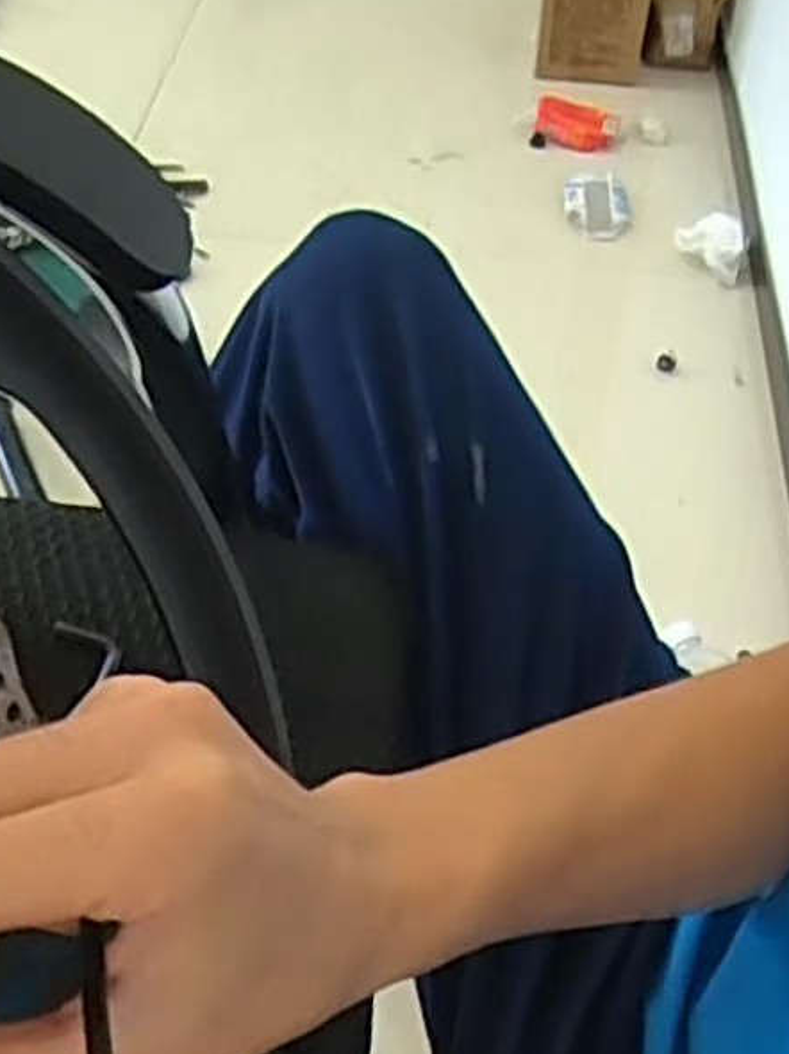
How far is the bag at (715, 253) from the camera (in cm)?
133.8
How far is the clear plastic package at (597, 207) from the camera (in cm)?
141.7
